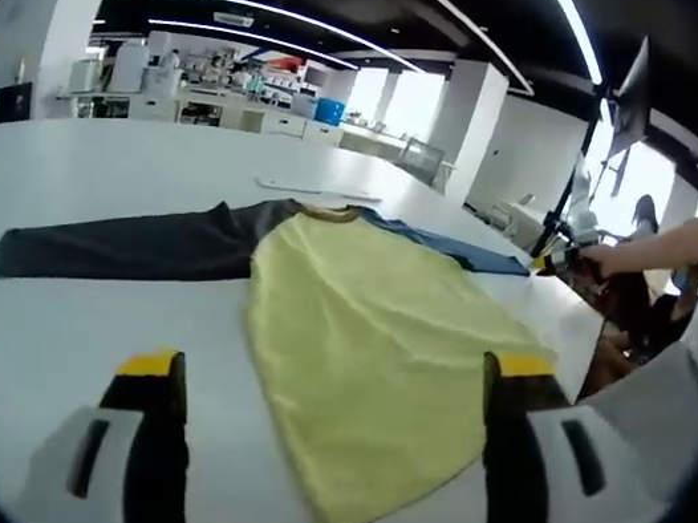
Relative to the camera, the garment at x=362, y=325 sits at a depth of 26.1 cm.
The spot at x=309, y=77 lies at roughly 481.1 cm from the camera.
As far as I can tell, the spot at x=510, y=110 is 405.4 cm from the camera.
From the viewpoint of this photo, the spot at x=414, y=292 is 34.3 cm away.
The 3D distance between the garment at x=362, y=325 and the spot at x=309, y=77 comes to 599.3 cm.
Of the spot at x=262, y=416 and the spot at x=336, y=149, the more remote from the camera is the spot at x=336, y=149.
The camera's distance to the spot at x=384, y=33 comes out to 389.2 cm.
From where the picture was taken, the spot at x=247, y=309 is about 23.4 cm away.
